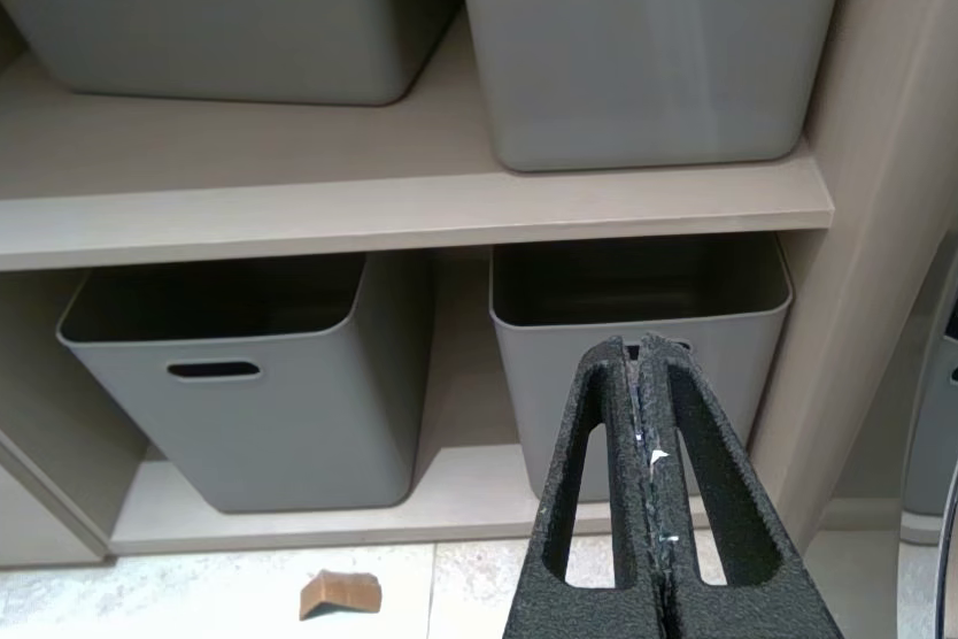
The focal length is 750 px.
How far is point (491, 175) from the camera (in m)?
0.563
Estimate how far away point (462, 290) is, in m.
1.037
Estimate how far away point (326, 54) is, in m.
0.598
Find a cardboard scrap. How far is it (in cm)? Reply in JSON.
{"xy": [337, 592], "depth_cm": 79.9}
